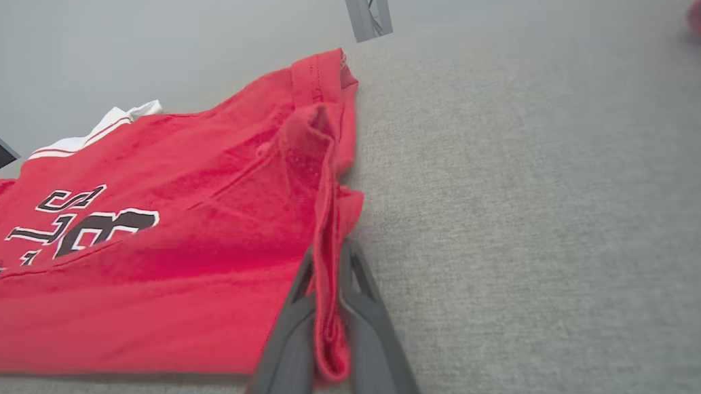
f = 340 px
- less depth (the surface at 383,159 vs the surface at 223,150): the surface at 383,159
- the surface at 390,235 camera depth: 5.6 in
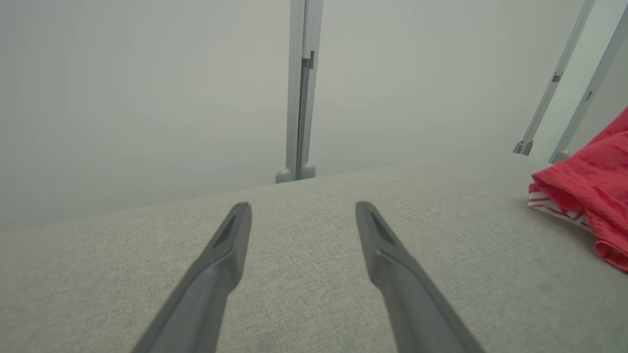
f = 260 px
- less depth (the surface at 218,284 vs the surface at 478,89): the surface at 218,284
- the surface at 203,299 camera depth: 2.5 in
